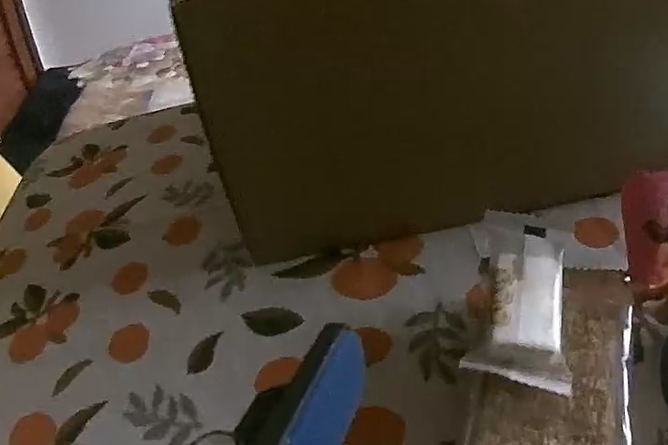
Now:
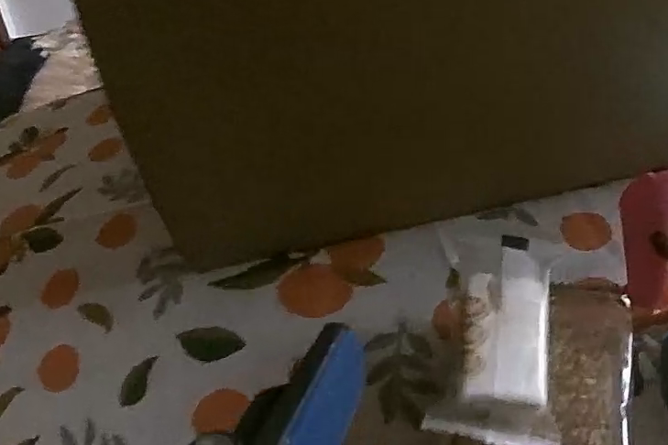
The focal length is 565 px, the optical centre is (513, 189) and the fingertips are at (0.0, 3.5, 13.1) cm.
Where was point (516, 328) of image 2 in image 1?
[536, 293]
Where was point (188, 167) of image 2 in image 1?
[262, 171]
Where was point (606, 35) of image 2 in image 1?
[608, 66]
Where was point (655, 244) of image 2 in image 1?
[649, 231]
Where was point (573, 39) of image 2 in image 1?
[580, 70]
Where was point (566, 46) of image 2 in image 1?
[575, 75]
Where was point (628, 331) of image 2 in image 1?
[628, 303]
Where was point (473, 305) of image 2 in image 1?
[500, 275]
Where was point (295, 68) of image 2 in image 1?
[357, 91]
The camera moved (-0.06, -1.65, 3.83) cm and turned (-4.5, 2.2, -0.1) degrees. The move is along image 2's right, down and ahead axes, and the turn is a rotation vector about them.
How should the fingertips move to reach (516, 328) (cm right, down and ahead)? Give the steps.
Same point in image 1: (536, 293)
Lens distortion: small
Without the rotation = (536, 293) rotated by (4.5, -2.2, 0.1) degrees = (514, 248)
Disparity in y = 248 - 328 = -80 px
Pixels from centre = 248 - 189 = 59 px
Depth = (focal length × move down - pixels from centre × move ahead) / disparity = (565 × (-1.65) - 59 × 3.83) / (-80) = (-932.25 - 225.97) / (-80) = -1158.22 / (-80) = 14.5 cm
Right of the camera = (x - centre x) × depth / focal length = (516 - 513) × 14.5 / 565 = 0.1 cm
Down from the camera = (y - centre y) × depth / focal length = (328 - 189) × 14.5 / 565 = 3.6 cm
Offset = (right, down, depth) - fingertips = (0.1, 3.6, 14.5) - (0.0, 3.5, 13.1) = (0.1, 0.1, 1.4) cm
Between the fingers? maybe
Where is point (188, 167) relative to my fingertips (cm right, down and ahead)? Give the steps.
Same point in image 1: (262, 171)
Lens distortion: too large to triangulate
Depth ≈ 15.8 cm
Right of the camera ≈ -10.3 cm
Down from the camera ≈ -0.7 cm
Offset = (right, down, depth) - fingertips = (-10.3, -0.7, 15.8) - (0.0, 3.5, 13.1) = (-10.3, -4.2, 2.7) cm
Between the fingers? no
